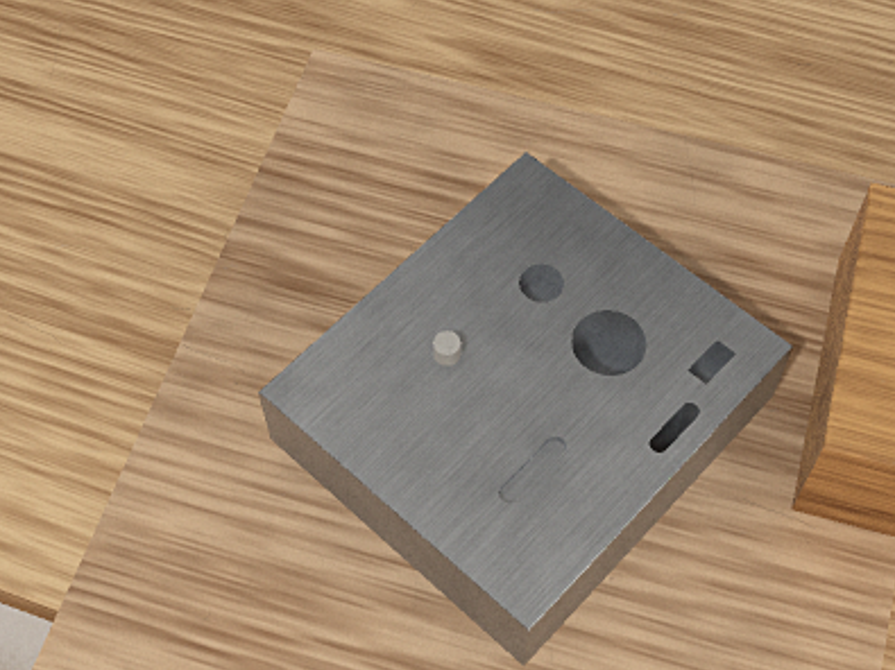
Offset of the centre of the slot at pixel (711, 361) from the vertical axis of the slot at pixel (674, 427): 3.6 cm
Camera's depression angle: 61°
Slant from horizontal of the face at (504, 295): 0°
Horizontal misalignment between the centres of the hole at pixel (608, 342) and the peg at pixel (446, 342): 7.0 cm
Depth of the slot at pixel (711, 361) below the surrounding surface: 1.7 cm
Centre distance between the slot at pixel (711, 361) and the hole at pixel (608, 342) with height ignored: 4.4 cm
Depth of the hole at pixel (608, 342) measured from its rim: 3.1 cm
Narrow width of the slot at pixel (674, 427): 0.8 cm
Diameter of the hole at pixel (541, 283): 2.0 cm
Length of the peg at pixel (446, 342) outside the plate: 1.0 cm
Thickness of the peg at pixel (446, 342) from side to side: 1.2 cm
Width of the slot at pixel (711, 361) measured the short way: 1.0 cm
